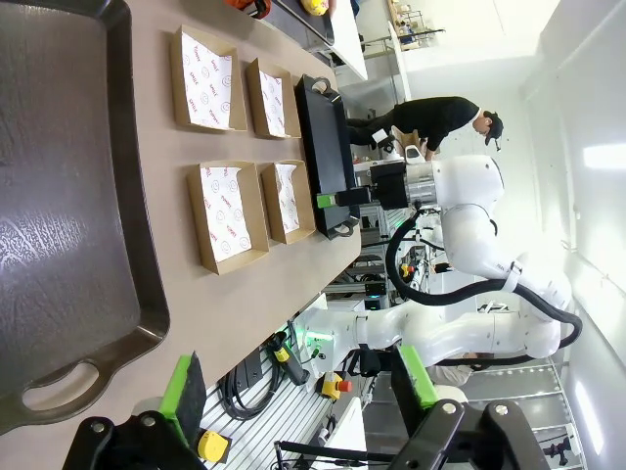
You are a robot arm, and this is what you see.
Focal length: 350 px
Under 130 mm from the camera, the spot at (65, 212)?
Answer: no
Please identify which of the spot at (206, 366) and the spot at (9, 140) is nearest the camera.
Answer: The spot at (9, 140), by the look of it.
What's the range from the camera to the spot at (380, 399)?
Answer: Approximately 4120 mm.
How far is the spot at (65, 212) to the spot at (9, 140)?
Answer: Somewhere around 88 mm.
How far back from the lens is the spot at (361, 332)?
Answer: Somewhere near 971 mm.
